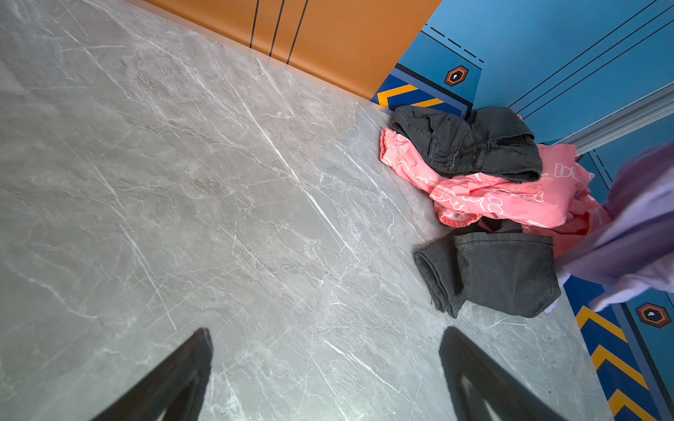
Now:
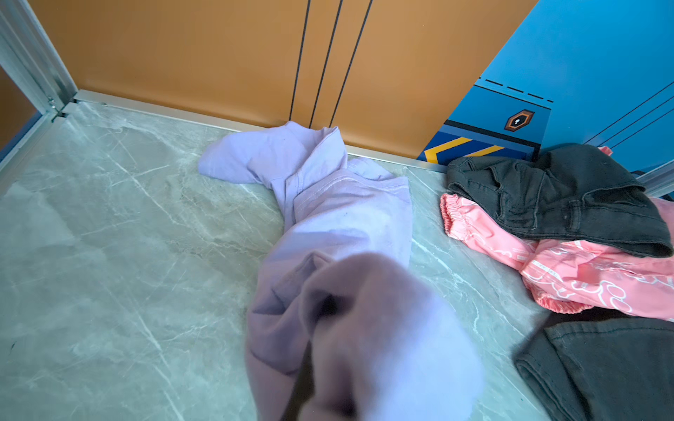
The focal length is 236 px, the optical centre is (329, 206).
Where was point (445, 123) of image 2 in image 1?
[396, 67]
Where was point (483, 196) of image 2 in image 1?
[418, 138]
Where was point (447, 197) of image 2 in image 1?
[386, 130]
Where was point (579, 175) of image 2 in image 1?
[492, 131]
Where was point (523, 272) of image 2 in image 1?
[431, 194]
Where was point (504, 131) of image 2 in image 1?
[445, 84]
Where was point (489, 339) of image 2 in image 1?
[398, 238]
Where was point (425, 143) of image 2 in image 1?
[378, 85]
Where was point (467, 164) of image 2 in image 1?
[412, 112]
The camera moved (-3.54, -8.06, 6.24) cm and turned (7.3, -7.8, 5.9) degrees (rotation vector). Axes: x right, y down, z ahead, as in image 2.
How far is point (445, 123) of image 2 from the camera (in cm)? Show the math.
Match in image 1: (396, 67)
Lens distortion: small, but non-square pixels can throw off triangulation
Depth by eye ≈ 43.7 cm
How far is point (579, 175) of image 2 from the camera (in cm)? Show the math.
Match in image 1: (492, 131)
Lens distortion: small
With the camera's turn undone = (492, 131) rotated by (-7.3, 7.8, -5.9) degrees = (529, 138)
Shift in x = 529 − 579 = -50 px
Pixels from centre = 529 − 329 = 200 px
Depth = (focal length × move right − pixels from centre × move ahead) / shift = (236 × (-3.54) − 200 × 6.24) / (-50) = (-835.44 − 1248) / (-50) = -2083.44 / (-50) = 41.7 cm
